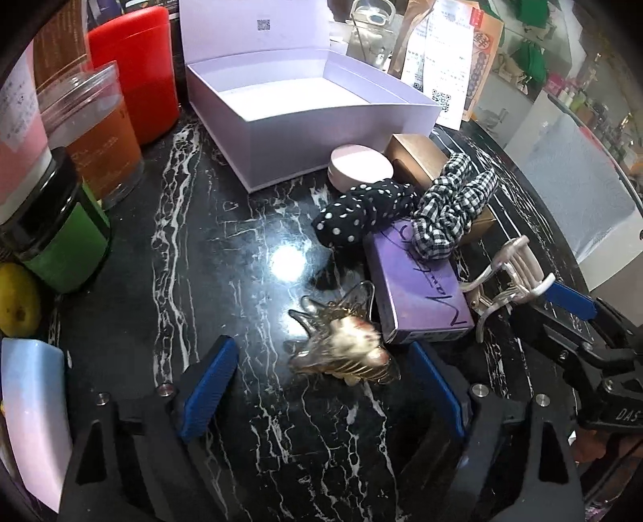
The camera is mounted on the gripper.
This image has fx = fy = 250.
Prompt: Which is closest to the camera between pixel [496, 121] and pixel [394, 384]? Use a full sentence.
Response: Pixel [496, 121] and pixel [394, 384] differ in depth, and the closer of them is pixel [394, 384].

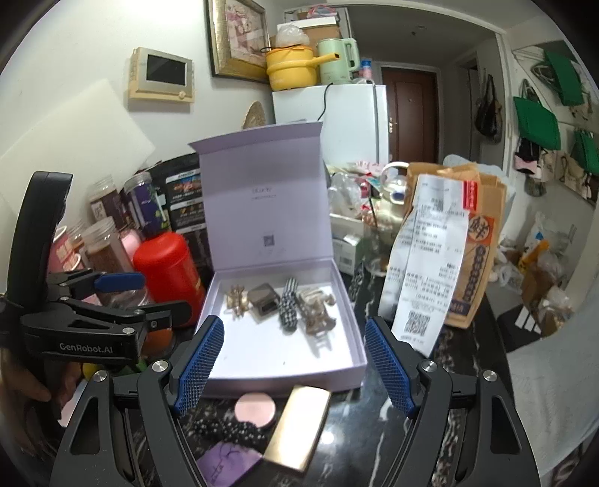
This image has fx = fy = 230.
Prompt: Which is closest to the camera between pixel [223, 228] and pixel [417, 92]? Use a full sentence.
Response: Pixel [223, 228] and pixel [417, 92] differ in depth, and the closer of them is pixel [223, 228].

